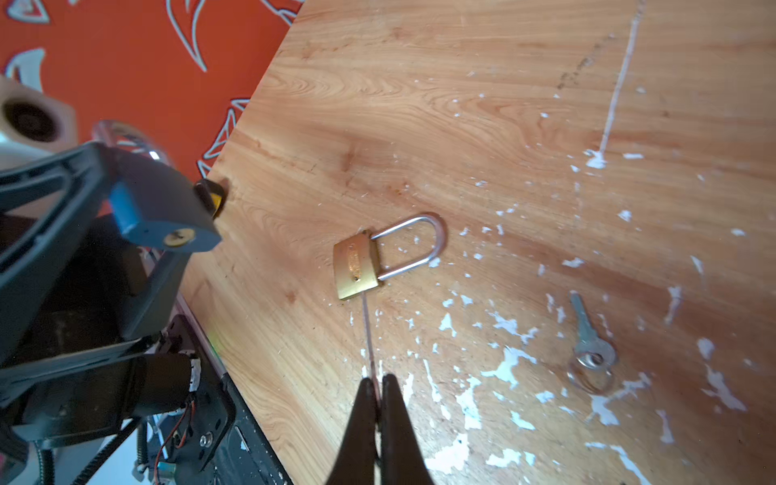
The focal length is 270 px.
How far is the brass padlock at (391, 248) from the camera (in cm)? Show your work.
Physical size ~ 11.6 cm
Endpoints: (334, 275), (443, 225)
Apparent size = sqrt((443 - 334)**2 + (275 - 225)**2) = 120 px
Depth = focal length * physical size / apparent size = 270 * 11.6 / 120 = 26.1 cm
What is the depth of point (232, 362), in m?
0.33
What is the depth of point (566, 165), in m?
0.21
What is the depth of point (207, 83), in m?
0.52
